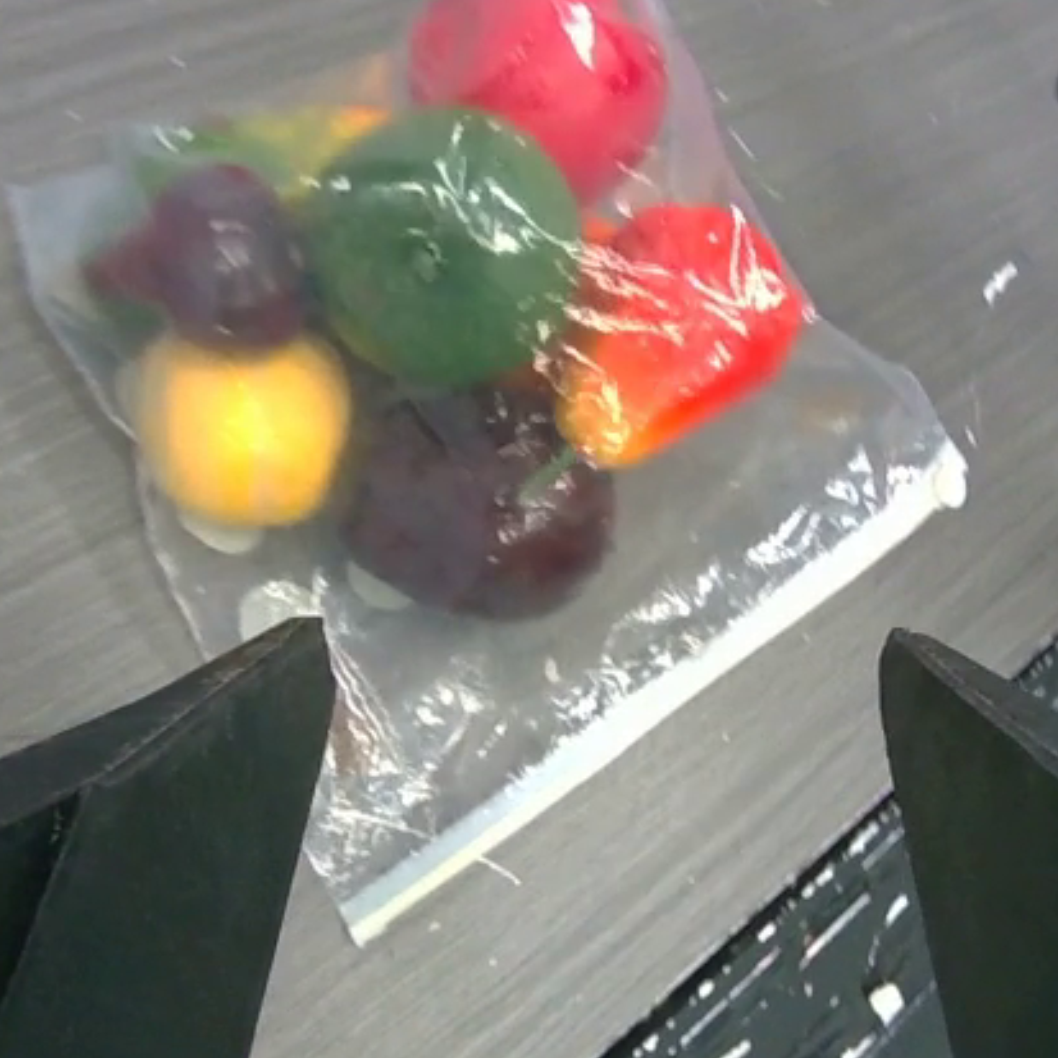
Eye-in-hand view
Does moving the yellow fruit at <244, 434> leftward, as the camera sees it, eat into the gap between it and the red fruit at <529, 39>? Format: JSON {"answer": "no"}
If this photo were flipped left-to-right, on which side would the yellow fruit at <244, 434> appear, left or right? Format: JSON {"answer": "right"}
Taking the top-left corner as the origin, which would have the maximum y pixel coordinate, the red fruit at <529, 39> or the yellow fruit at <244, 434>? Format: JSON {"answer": "the yellow fruit"}
